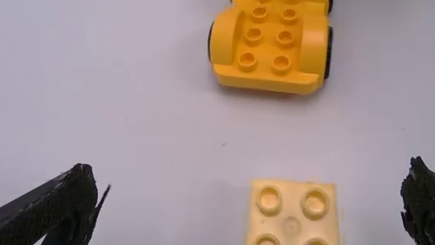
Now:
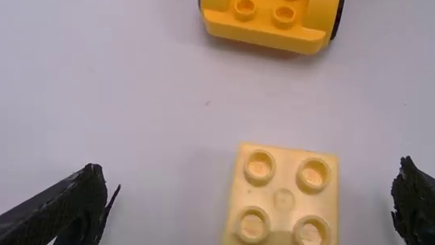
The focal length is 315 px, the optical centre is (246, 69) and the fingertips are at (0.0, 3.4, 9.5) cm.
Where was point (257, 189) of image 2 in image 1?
[269, 219]
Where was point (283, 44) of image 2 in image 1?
[283, 88]
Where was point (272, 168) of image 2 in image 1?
[279, 199]
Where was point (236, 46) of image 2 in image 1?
[243, 93]
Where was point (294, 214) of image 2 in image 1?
[301, 238]
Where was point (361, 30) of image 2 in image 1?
[352, 66]
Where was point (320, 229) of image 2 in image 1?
out of view
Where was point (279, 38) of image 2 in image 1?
[279, 83]
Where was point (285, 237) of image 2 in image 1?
out of view
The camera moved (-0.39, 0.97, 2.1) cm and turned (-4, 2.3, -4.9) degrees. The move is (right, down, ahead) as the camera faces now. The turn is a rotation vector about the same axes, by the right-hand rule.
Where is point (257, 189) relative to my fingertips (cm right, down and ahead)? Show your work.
Match in image 1: (269, 219)
Lens distortion: small
Without the rotation = (269, 219) rotated by (4, -2.3, 4.9) degrees = (244, 194)
Parallax in x = 244 - 257 = -13 px
Pixels from centre = 244 - 246 = -2 px
Depth = (focal length · move right - pixels from centre · move ahead) / parallax = (315 · (-0.39) - (-2) · 2.1) / (-13) = (-122.85 - (-4.2)) / (-13) = -118.65 / (-13) = 9.1 cm
Right of the camera = (x - centre x) · depth / focal length = (257 - 246) · 9.1 / 315 = 0.3 cm
Down from the camera = (y - centre y) · depth / focal length = (189 - 69) · 9.1 / 315 = 3.5 cm
From the fingertips = (right, down, depth) - fingertips = (0.3, 3.5, 9.1) - (0.0, 3.4, 9.5) = (0.3, 0.1, -0.4) cm
Would closing now pinch that exact spot? yes
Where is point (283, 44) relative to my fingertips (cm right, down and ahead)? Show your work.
Match in image 1: (283, 88)
Lens distortion: small
Without the rotation = (283, 88) rotated by (4, -2.3, 4.9) degrees = (269, 69)
Parallax in y = 69 - 44 = 25 px
Pixels from centre = 69 - 69 = 0 px
Depth = (focal length · move down - pixels from centre · move ahead) / parallax = (315 · 0.97 - 0 · 2.1) / 25 = (305.55 - 0) / 25 = 305.55 / 25 = 12.2 cm
Right of the camera = (x - centre x) · depth / focal length = (283 - 246) · 12.2 / 315 = 1.4 cm
Down from the camera = (y - centre y) · depth / focal length = (44 - 69) · 12.2 / 315 = -1.0 cm
From the fingertips = (right, down, depth) - fingertips = (1.4, -1.0, 12.2) - (0.0, 3.4, 9.5) = (1.4, -4.4, 2.7) cm
Would closing now pinch that exact spot? no
